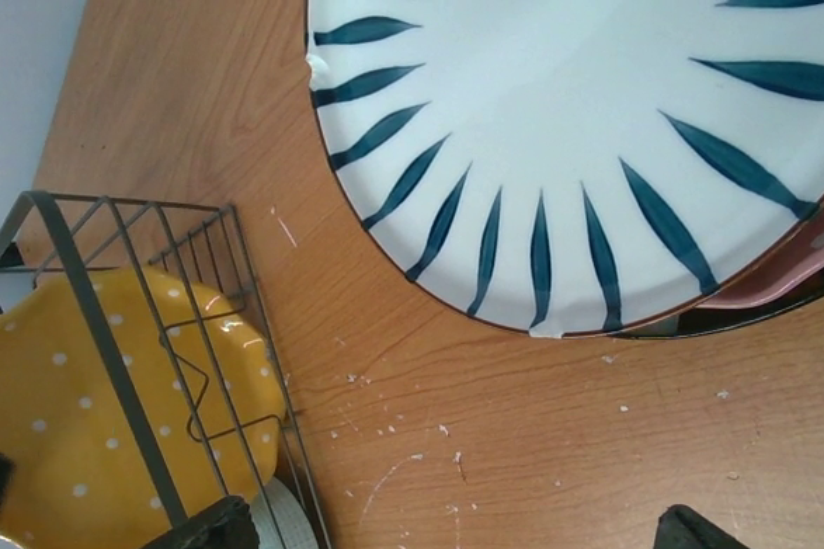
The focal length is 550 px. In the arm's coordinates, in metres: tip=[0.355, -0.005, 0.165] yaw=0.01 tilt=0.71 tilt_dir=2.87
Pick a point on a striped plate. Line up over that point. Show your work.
Striped plate: pixel (569, 167)
Spot straight below the gripper: (691, 343)
Error right in the image: about -0.040 m
Error up in the image: about 0.057 m
Image right, in the arm's axes = (cos(yaw), sin(yaw)) = (cos(0.01), sin(0.01)) = (1.000, 0.010)
Image up, in the arm's axes = (-sin(yaw), cos(yaw)) = (-0.010, 1.000)
Move = error right * image right + error up * image up = -0.040 * (1.000, 0.010) + 0.057 * (-0.010, 1.000) = (-0.041, 0.057) m
Goal = tip + move = (0.355, -0.005) + (-0.041, 0.057) = (0.314, 0.052) m
Length of the move = sqrt((-0.041)^2 + 0.057^2) = 0.070 m
Lined up before the move (within 0.02 m)? 0.070 >= 0.02, so no
